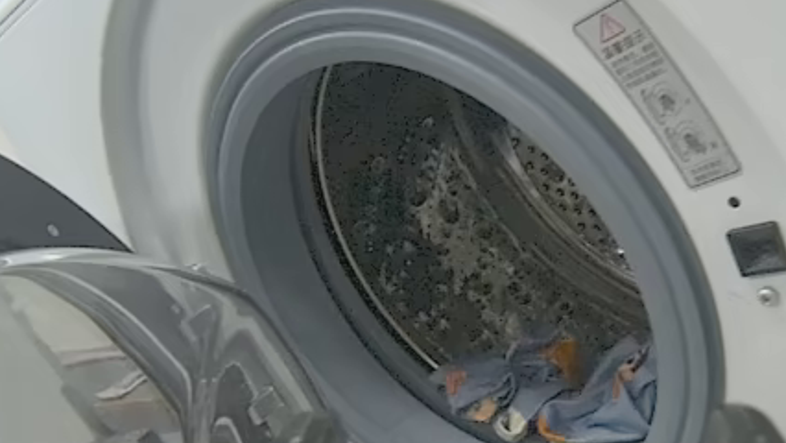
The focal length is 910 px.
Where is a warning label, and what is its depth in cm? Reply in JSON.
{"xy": [613, 34], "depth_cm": 35.9}
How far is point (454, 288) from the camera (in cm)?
68.5
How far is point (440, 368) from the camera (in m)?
0.664
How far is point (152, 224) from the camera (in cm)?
60.8
